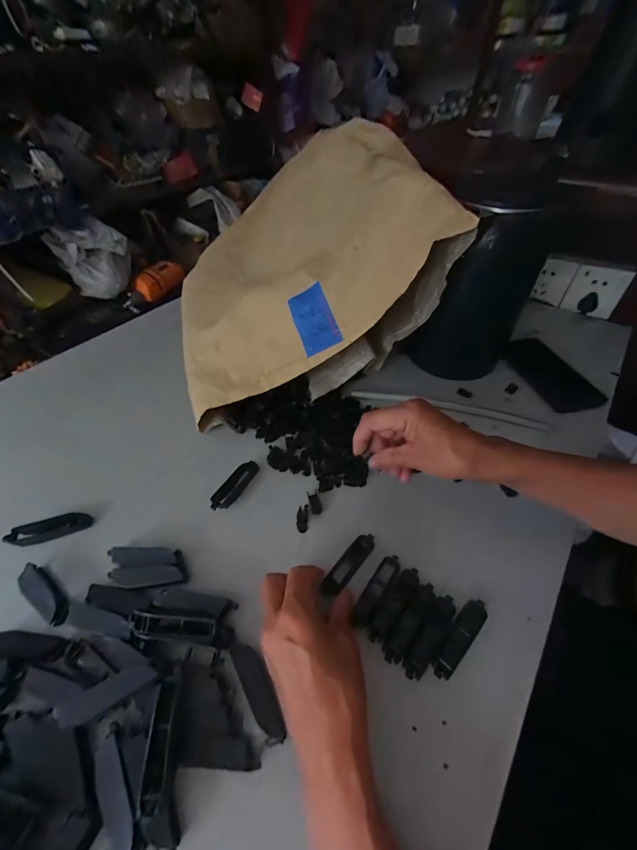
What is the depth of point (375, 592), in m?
0.302
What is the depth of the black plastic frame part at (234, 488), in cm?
37.8
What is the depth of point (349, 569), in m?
0.318
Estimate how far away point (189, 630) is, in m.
0.265
